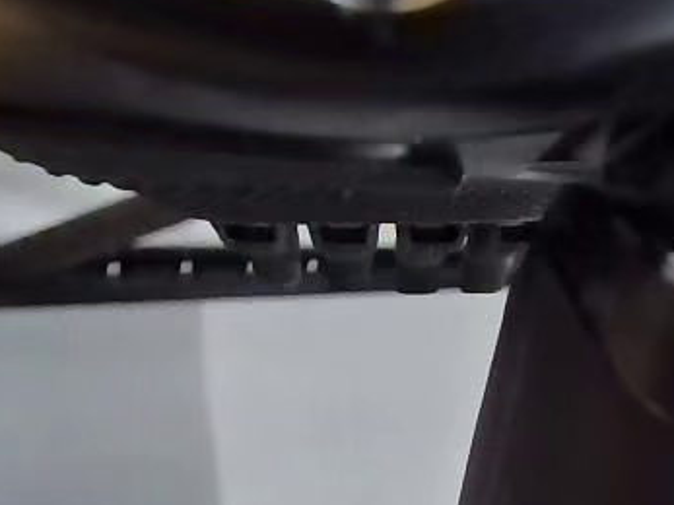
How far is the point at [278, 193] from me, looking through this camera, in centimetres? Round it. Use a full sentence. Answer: From where the picture was taken, the point at [278, 193] is about 7 centimetres away.
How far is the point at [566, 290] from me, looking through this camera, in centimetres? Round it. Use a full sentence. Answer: From where the picture was taken, the point at [566, 290] is about 6 centimetres away.
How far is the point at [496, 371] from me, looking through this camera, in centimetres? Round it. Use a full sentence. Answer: From where the picture was taken, the point at [496, 371] is about 7 centimetres away.
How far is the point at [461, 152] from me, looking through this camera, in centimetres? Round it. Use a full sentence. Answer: From where the picture was taken, the point at [461, 152] is about 6 centimetres away.
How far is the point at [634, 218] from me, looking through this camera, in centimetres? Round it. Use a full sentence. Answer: From where the picture was taken, the point at [634, 218] is about 5 centimetres away.
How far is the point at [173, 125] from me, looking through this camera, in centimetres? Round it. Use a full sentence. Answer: From where the picture was taken, the point at [173, 125] is about 6 centimetres away.
